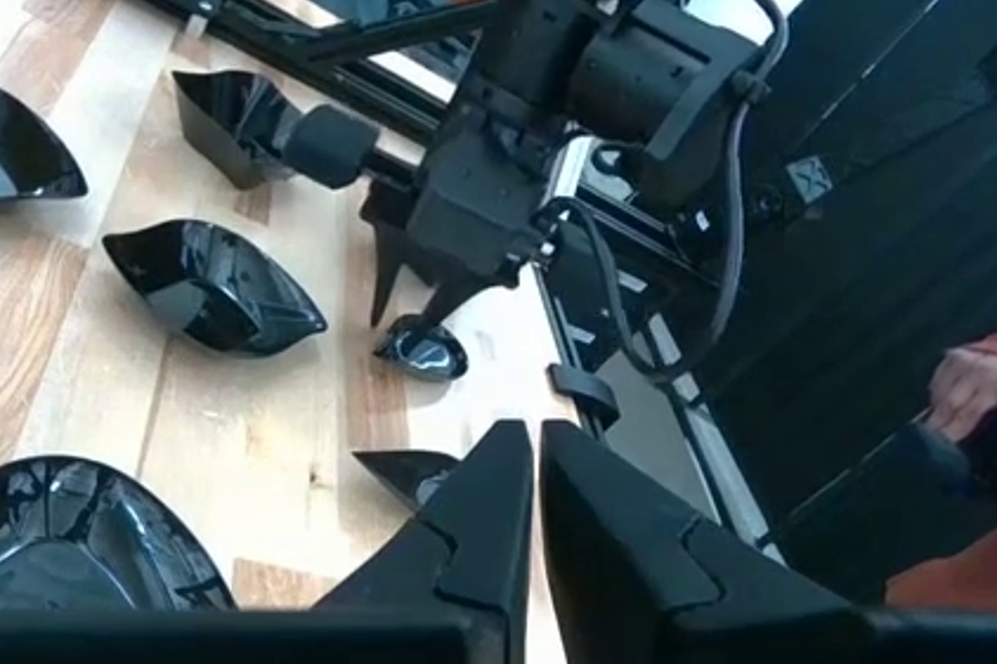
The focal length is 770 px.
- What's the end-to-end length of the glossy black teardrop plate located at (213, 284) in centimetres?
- ~10.1 cm.
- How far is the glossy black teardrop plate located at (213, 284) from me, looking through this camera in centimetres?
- ~36.6 cm.
